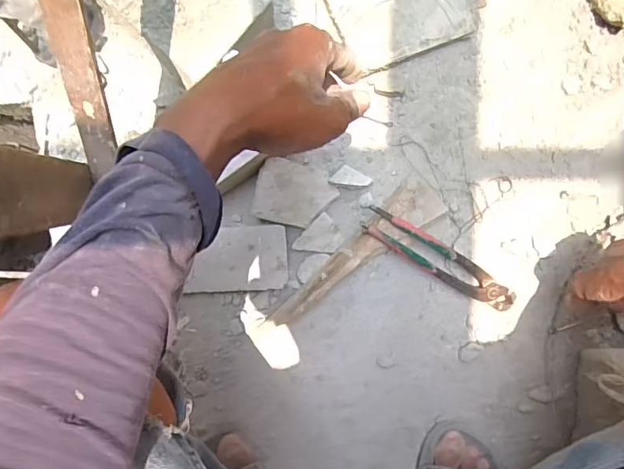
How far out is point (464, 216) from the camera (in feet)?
1.962

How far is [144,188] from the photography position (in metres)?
0.225

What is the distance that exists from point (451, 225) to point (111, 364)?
47.3 cm

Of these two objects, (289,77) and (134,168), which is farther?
(289,77)

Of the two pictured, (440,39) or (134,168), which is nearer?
(134,168)

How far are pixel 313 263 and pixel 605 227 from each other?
37.6 cm

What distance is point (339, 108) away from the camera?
29.5cm

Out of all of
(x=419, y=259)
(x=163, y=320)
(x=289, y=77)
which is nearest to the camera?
(x=163, y=320)

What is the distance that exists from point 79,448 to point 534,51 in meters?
0.639

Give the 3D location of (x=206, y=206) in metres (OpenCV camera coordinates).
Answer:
(-0.055, -0.014, 0.245)

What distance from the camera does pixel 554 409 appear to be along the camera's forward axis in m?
0.604

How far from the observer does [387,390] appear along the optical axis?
600mm

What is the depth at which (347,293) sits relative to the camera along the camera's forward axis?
588 millimetres

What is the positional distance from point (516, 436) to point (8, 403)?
1.953ft

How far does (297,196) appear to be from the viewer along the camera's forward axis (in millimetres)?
551

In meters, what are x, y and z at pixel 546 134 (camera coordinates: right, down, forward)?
(0.298, -0.128, 0.604)

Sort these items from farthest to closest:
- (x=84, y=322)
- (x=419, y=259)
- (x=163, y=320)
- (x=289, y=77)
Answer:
(x=419, y=259) > (x=289, y=77) > (x=163, y=320) > (x=84, y=322)

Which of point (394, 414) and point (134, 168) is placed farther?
point (394, 414)

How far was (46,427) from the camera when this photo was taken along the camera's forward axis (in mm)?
194

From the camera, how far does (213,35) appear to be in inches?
19.91

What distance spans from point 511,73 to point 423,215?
0.219 metres

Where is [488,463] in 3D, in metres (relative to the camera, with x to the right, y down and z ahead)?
(0.217, 0.282, 0.587)

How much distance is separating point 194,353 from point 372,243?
0.258m
